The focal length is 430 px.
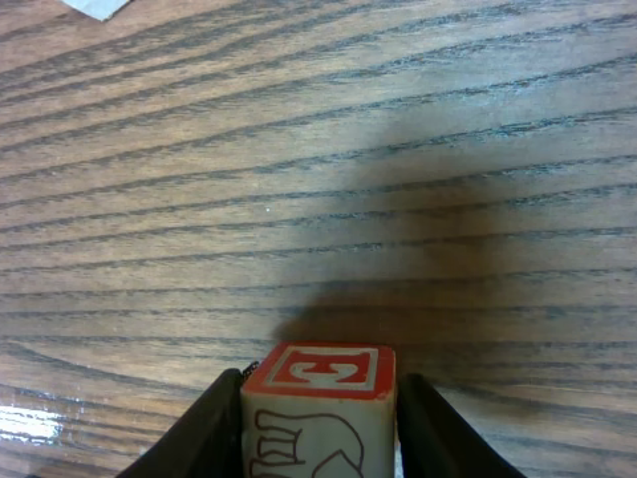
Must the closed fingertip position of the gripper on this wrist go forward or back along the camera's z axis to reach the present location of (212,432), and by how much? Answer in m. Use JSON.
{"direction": "back", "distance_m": 0.026}

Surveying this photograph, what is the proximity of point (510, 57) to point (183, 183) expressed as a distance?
0.086 meters

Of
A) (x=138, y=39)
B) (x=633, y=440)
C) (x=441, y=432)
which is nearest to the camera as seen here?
(x=441, y=432)

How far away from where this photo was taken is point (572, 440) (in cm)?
9.7

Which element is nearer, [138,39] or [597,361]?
[597,361]

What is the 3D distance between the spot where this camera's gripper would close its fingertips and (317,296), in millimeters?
25

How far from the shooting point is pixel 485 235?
0.098 meters

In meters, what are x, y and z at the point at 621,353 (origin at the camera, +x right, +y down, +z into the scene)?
(0.067, 0.026, 0.092)

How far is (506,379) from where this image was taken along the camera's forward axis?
100mm

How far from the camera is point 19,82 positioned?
0.129 meters

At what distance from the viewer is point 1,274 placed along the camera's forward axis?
0.453ft

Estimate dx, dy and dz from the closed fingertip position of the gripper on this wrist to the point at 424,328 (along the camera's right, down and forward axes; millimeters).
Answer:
(22, -13, 9)

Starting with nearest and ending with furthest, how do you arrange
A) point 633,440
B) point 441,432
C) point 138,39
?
point 441,432
point 633,440
point 138,39

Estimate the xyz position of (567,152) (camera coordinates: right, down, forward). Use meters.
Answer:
(0.054, -0.019, 0.091)

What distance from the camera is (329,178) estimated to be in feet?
0.349

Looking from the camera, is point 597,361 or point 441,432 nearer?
point 441,432

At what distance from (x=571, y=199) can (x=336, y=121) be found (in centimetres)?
5.6

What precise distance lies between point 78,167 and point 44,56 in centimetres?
3.3

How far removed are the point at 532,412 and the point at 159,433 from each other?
103mm

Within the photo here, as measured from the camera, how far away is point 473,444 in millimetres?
62

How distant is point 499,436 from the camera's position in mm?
102

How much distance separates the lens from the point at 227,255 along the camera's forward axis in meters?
0.116

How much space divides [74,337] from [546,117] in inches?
5.59

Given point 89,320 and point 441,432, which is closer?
point 441,432

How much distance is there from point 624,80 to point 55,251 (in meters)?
0.154

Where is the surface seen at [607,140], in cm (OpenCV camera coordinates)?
(6.2, -2.1, 8.9)

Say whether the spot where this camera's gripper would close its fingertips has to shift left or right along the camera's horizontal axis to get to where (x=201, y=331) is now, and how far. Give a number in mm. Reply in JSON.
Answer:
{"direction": "left", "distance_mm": 36}
